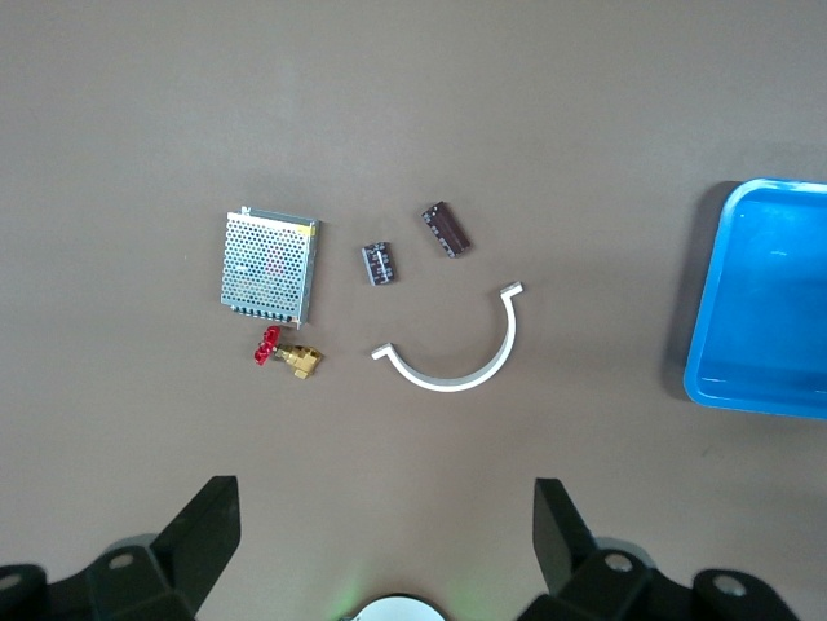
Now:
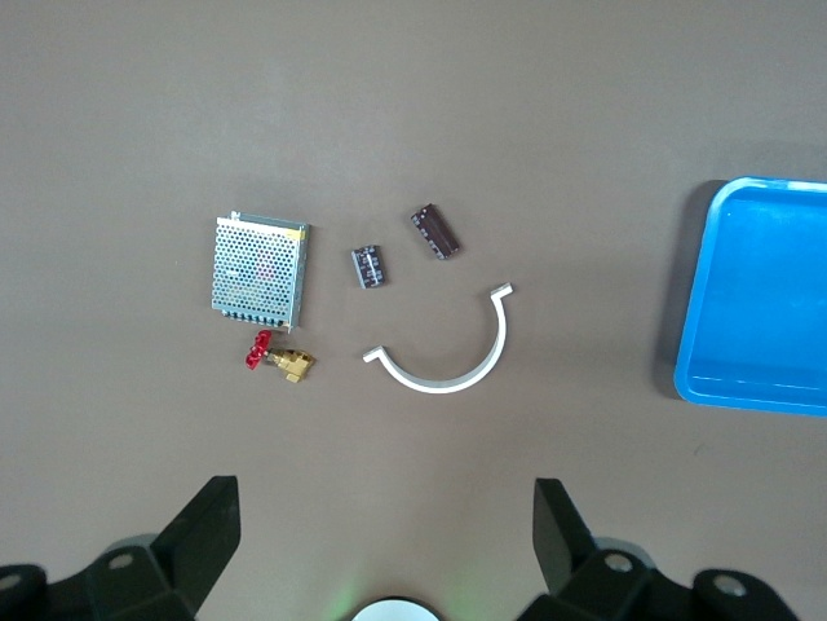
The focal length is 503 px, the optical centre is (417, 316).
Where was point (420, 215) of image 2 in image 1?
[431, 212]
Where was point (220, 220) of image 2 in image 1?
[230, 215]
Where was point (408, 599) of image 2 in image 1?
[413, 596]
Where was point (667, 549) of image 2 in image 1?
[673, 550]
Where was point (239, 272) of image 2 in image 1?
[249, 267]
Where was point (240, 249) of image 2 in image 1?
[251, 244]
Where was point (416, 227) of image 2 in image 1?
[427, 224]
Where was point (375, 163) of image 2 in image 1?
[386, 160]
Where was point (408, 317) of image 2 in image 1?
[417, 315]
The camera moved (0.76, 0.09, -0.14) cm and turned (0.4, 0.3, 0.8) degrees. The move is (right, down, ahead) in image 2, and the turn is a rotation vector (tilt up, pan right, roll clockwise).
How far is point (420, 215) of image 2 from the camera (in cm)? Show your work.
Match in image 1: (431, 212)
Lens distortion: small
Corrected for the turn = (431, 212) rotated by (-0.4, -0.3, -0.8) degrees = (427, 216)
Parallax in x = 427 − 420 = 7 px, too small to triangulate
Estimated depth ≈ 58.1 cm
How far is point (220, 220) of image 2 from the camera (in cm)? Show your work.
Match in image 1: (230, 215)
Lens distortion: small
Corrected for the turn = (230, 215) rotated by (-0.4, -0.3, -0.8) degrees = (226, 221)
Parallax in x = 226 − 220 = 6 px, too small to triangulate
Estimated depth ≈ 57.5 cm
